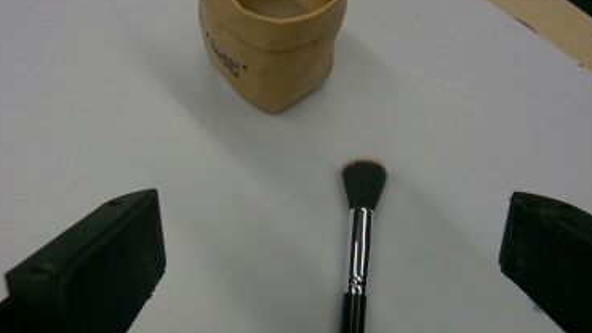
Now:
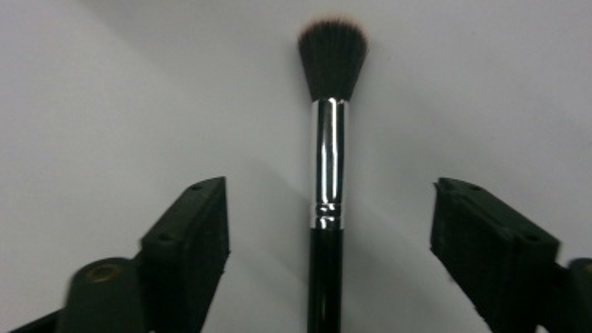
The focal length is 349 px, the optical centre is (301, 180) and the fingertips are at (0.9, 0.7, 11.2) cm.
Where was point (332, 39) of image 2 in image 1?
[366, 170]
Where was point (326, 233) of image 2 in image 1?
[354, 297]
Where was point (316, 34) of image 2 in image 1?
[356, 166]
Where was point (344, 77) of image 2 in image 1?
[373, 195]
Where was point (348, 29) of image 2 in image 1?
[377, 166]
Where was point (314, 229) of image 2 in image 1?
[346, 294]
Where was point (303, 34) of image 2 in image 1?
[347, 166]
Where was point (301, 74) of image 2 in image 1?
[343, 192]
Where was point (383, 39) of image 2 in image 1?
[398, 175]
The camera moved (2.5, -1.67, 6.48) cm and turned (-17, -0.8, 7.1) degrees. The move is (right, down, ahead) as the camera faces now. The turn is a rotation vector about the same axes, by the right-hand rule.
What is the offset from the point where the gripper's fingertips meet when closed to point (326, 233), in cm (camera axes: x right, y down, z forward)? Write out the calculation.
In image 1: (354, 297)
Lens distortion: small
Without the rotation = (354, 297) rotated by (17, 0.8, -7.1) degrees = (363, 182)
Parallax in y = 182 - 233 = -51 px
Pixels from centre = 182 - 180 = 2 px
Depth = (focal length × move down - pixels from centre × move ahead) / parallax = (349 × (-1.67) - 2 × 6.48) / (-51) = (-582.83 - 12.96) / (-51) = -595.79 / (-51) = 11.7 cm
Right of the camera = (x - centre x) × depth / focal length = (326 - 301) × 11.7 / 349 = 0.8 cm
Down from the camera = (y - centre y) × depth / focal length = (233 - 180) × 11.7 / 349 = 1.8 cm
From the fingertips = (right, down, depth) - fingertips = (0.8, 1.8, 11.7) - (0.9, 0.7, 11.2) = (-0.1, 1.1, 0.5) cm
Is that point where the fingertips would close? maybe
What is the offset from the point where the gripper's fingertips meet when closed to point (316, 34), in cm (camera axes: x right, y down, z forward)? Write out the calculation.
In image 1: (356, 166)
Lens distortion: small
Without the rotation = (356, 166) rotated by (17, 0.8, -7.1) degrees = (356, 50)
Parallax in x = 356 - 316 = 40 px
Pixels from centre = 356 - 301 = 55 px
Depth = (focal length × move right - pixels from centre × move ahead) / parallax = (349 × 2.5 - 55 × 6.48) / 40 = (872.5 - 356.4) / 40 = 516.1 / 40 = 12.9 cm
Right of the camera = (x - centre x) × depth / focal length = (316 - 301) × 12.9 / 349 = 0.6 cm
Down from the camera = (y - centre y) × depth / focal length = (34 - 180) × 12.9 / 349 = -5.4 cm
From the fingertips = (right, down, depth) - fingertips = (0.6, -5.4, 12.9) - (0.9, 0.7, 11.2) = (-0.3, -6.1, 1.7) cm
Is that point where the fingertips would close? no
